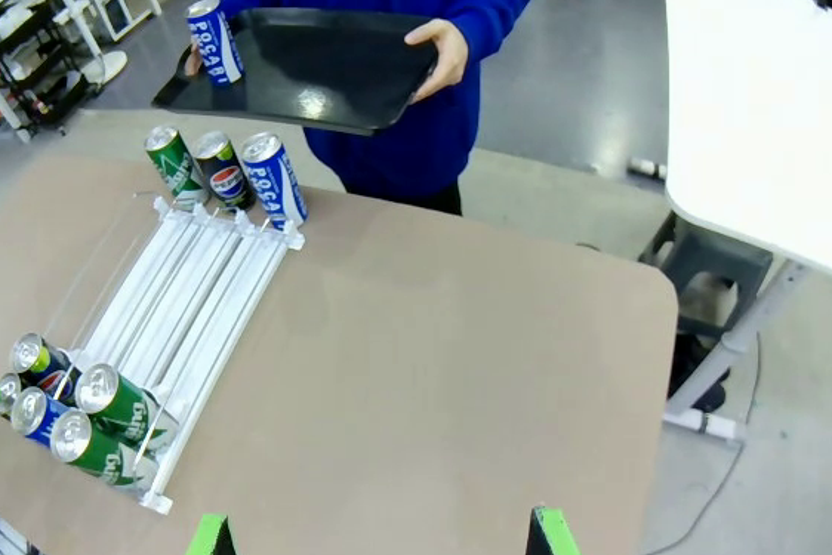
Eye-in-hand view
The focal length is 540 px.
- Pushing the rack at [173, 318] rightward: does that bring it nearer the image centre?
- yes
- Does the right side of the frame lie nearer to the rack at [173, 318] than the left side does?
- no
